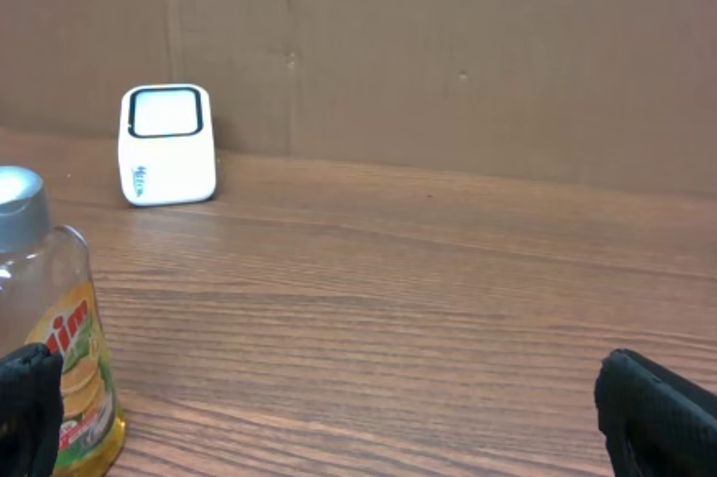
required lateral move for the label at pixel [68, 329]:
Left.
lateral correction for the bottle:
Left.
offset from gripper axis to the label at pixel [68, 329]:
Left: 0.119 meters; down: 0.084 meters.
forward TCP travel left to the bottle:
0.103 meters.
